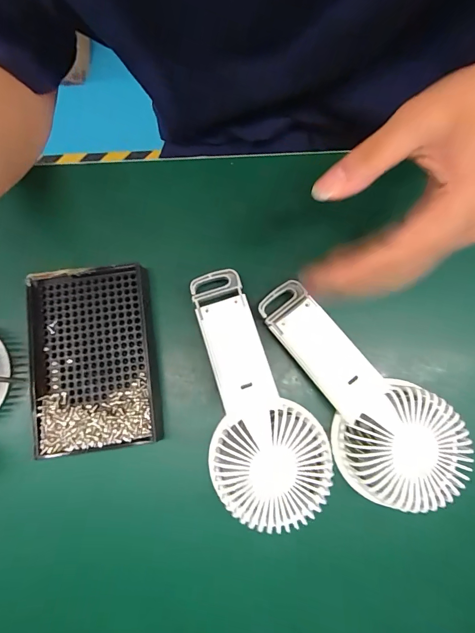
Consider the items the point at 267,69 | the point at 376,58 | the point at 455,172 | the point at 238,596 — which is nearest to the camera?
the point at 455,172

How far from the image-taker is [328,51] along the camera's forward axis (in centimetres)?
25.9

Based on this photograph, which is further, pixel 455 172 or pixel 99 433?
pixel 99 433

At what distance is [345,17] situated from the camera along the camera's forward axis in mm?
231

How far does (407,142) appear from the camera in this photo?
18.0 centimetres

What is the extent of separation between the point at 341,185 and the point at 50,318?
0.234 metres

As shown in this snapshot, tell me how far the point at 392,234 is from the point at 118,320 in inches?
8.00

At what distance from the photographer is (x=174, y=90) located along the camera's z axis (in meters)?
0.307

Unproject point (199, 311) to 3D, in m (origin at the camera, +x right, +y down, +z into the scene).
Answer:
(-0.028, -0.004, 0.267)

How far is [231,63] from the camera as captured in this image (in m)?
0.279

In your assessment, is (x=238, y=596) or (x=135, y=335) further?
(x=238, y=596)

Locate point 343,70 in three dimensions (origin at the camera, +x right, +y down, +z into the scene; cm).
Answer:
(8.2, -18.9, 27.2)

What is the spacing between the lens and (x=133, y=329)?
276 millimetres

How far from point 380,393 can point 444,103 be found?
6.86 inches

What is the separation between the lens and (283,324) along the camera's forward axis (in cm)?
25.9

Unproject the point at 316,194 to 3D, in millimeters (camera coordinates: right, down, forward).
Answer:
(43, -66, 191)

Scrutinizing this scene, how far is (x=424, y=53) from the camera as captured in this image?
0.805ft

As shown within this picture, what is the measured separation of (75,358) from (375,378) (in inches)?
8.81

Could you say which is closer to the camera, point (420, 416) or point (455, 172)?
point (455, 172)

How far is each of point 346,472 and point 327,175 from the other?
0.679 ft

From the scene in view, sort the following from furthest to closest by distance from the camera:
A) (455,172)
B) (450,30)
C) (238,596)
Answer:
(238,596) → (450,30) → (455,172)

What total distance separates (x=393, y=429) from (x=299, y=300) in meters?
0.108

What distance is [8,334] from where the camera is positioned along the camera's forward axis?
0.297m
